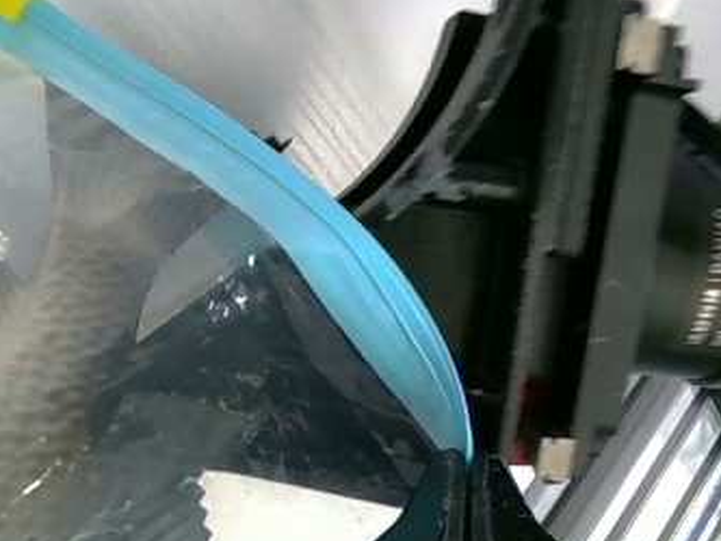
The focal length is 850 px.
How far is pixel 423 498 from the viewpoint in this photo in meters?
0.12

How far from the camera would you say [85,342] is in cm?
22.5

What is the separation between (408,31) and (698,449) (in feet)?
0.76

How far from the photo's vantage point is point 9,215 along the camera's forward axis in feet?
0.72

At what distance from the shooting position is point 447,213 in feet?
0.53

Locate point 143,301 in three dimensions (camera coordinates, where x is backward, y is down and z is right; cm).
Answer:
(-22.9, 0.9, -5.5)

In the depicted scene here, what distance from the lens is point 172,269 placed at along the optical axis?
0.23m

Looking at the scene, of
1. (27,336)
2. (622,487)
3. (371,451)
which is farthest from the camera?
(622,487)

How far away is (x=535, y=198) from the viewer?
0.15m

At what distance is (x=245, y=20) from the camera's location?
255mm

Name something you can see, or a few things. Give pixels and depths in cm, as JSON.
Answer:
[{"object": "blue-teal zipper strip", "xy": [226, 146], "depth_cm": 15.0}]

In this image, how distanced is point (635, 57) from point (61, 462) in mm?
168

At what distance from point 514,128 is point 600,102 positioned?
1.8 cm

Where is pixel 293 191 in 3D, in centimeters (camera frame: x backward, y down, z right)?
(-14.8, -1.3, -1.1)

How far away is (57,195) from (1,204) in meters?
0.01

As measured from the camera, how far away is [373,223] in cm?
16.3

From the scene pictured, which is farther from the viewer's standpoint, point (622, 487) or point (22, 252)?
point (622, 487)

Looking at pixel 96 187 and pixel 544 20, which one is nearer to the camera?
pixel 544 20
